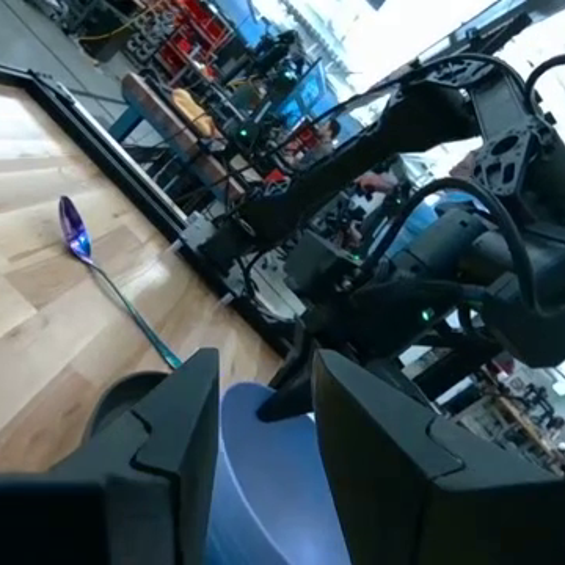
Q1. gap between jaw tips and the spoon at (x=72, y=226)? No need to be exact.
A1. 44 cm

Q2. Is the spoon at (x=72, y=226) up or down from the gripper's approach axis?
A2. down

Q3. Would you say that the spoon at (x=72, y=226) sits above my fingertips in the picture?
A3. yes

